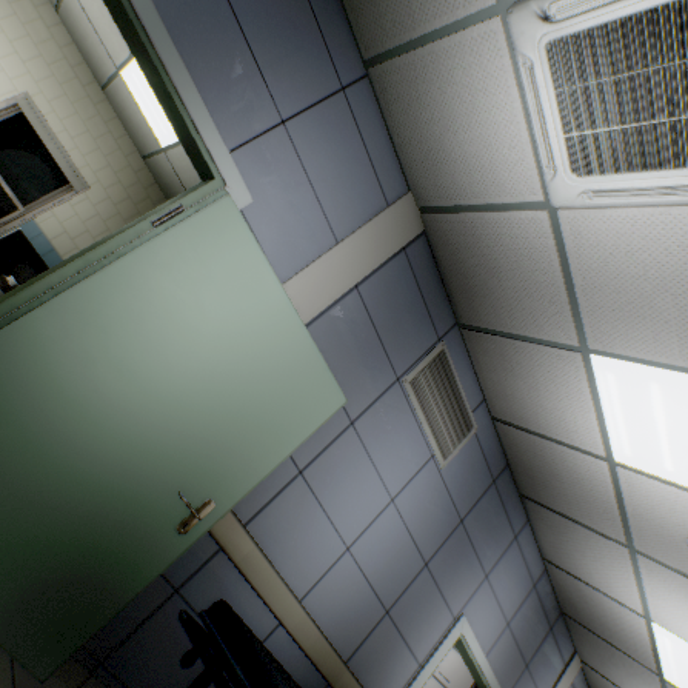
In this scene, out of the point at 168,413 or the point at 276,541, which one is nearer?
the point at 168,413

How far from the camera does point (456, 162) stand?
2926 millimetres

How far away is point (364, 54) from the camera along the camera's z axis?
289 cm

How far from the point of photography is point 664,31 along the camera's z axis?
1817mm

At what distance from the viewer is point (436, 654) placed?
4.55m

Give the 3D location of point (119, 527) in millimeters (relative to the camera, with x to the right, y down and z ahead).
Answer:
(-1100, 881, 2393)

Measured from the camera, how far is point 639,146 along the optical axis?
2135 mm

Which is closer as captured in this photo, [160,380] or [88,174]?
[160,380]

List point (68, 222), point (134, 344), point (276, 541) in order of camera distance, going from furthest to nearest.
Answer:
point (68, 222)
point (276, 541)
point (134, 344)

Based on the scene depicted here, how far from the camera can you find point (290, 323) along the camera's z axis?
9.17 ft

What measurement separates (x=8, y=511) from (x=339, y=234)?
2.25m

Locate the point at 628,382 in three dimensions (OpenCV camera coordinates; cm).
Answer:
(169, 22, 309)

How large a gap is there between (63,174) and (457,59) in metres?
5.97

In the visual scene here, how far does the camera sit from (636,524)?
154 inches

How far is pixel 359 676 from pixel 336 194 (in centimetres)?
364

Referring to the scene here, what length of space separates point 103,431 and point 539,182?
8.33 feet

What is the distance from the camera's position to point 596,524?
14.1 feet

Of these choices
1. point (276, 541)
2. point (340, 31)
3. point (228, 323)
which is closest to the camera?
point (228, 323)

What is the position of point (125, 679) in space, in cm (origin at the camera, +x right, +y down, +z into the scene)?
(-122, 185, 280)

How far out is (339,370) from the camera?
3309 mm

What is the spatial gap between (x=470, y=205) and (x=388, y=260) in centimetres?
64

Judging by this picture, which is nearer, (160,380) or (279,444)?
(160,380)

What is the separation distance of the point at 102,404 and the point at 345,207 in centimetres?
182
